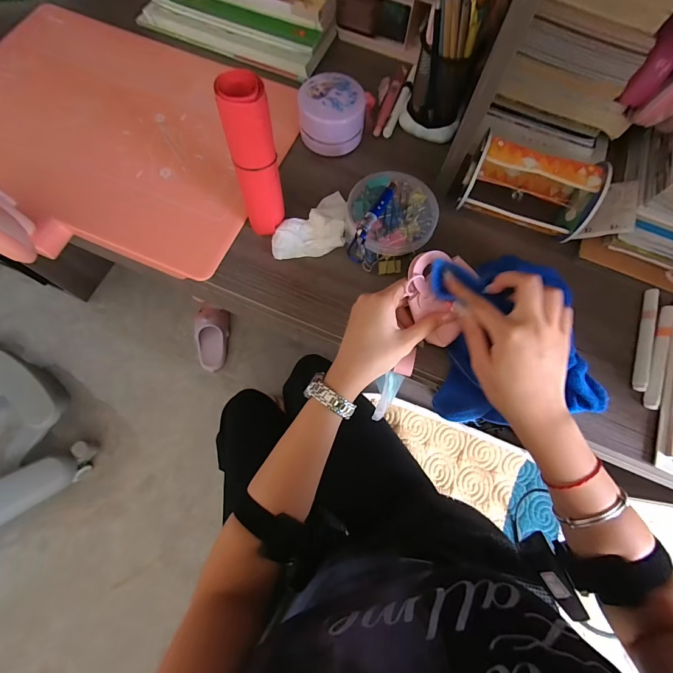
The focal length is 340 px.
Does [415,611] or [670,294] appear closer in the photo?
[415,611]

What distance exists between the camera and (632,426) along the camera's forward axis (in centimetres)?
35.8

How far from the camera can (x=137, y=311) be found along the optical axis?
3.818 ft

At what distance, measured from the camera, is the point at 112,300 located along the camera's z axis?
1.170 meters

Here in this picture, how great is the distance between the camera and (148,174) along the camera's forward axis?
440mm

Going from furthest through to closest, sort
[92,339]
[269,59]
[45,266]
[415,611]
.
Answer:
[92,339] → [45,266] → [269,59] → [415,611]

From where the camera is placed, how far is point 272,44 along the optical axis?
1.616 feet

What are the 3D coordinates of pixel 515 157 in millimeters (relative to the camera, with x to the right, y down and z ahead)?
(192, -191, 364)

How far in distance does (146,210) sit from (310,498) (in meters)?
0.393

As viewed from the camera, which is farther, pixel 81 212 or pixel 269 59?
pixel 269 59

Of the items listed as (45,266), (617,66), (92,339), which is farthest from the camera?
(92,339)

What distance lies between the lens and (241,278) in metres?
0.396

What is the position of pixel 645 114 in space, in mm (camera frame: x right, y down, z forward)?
(340, -245, 375)

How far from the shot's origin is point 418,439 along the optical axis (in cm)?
61.6

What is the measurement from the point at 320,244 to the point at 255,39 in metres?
0.352

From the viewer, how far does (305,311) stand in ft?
1.284

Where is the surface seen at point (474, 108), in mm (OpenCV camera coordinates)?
(129, -214, 319)

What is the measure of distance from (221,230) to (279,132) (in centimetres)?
17.6

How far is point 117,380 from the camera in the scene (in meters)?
1.142

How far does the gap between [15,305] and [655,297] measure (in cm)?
164.6

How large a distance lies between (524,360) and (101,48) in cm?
70.6

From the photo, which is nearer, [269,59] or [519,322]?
[519,322]

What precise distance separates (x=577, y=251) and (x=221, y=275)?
0.429 metres
